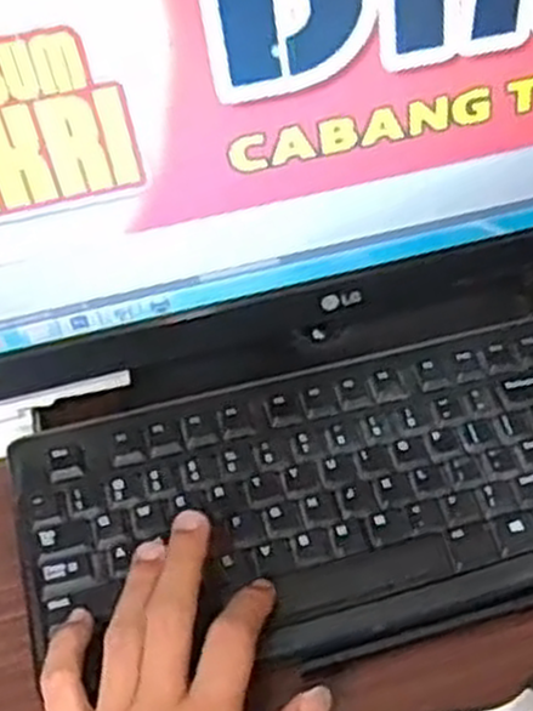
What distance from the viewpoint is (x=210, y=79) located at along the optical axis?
0.40m

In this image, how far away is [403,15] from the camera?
1.321 ft

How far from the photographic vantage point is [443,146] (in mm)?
443

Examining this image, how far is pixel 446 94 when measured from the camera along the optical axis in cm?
42.8

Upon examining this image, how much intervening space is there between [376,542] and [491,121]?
0.20 m

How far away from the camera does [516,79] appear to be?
0.43 m

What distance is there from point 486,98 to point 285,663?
0.882 feet

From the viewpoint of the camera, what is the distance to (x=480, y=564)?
440 millimetres

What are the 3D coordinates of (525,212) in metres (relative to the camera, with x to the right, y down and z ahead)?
(0.129, -0.070, 0.478)

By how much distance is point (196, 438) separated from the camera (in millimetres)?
499

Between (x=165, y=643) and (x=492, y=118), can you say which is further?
(x=492, y=118)

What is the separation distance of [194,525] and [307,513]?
2.68 inches

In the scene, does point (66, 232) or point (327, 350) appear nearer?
point (66, 232)

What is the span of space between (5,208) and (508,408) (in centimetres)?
25.9

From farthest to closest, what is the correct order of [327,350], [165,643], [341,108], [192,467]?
[327,350] → [192,467] → [341,108] → [165,643]

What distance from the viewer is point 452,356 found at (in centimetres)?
52.0

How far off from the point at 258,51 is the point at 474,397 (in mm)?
206

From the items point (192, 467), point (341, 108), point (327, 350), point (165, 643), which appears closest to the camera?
point (165, 643)

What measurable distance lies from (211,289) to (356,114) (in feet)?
0.34

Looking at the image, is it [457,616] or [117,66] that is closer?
[117,66]

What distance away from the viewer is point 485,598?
0.43 metres

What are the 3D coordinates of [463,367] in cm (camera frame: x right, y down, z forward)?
(10.7, 0.7, 51.6)

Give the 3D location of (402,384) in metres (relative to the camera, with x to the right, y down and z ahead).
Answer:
(0.073, 0.016, 0.511)
